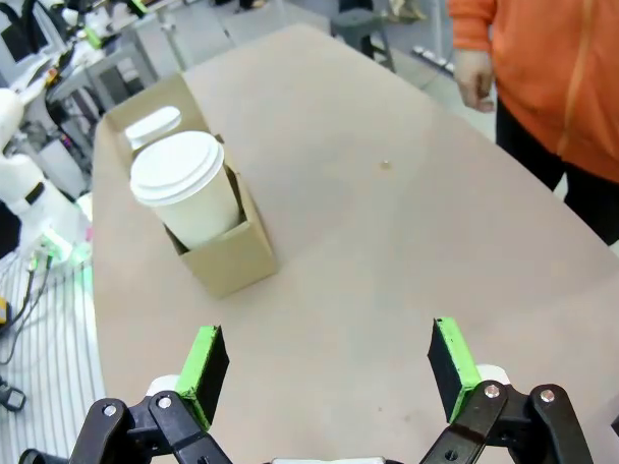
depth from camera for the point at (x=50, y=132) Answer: Estimated at 1.902 m.
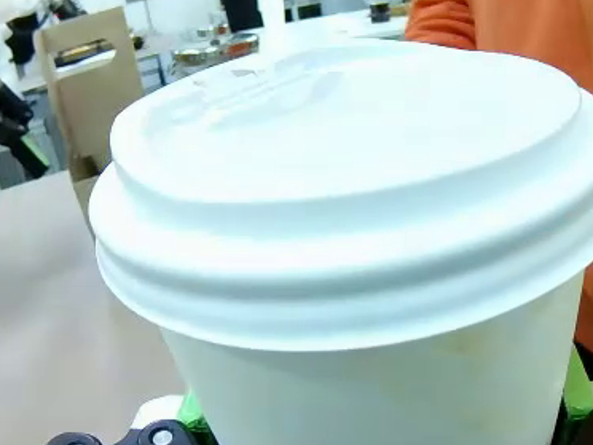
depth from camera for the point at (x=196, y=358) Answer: Estimated at 0.081 m.
